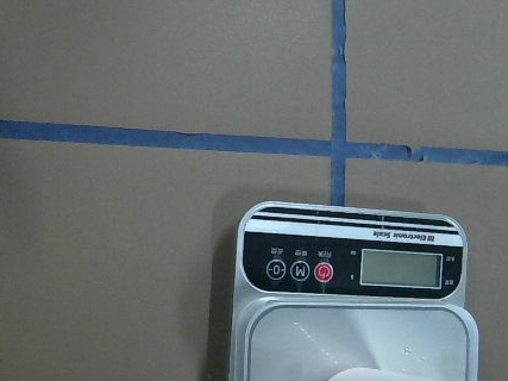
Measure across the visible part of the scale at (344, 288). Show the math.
Physical span: about 14.8 cm
Edges: (230, 360), (476, 375)
Apparent span = sqrt((476 - 230)^2 + (375 - 360)^2) = 246 px
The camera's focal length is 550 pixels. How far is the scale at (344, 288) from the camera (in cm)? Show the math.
Depth = focal length * physical span / apparent span = 550 * 14.8 / 246 = 33.1 cm
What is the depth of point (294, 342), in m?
0.304
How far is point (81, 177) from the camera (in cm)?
31.1
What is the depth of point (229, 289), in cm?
33.0
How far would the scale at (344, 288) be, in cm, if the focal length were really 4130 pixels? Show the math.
Depth = focal length * physical span / apparent span = 4130 * 14.8 / 246 = 248.5 cm
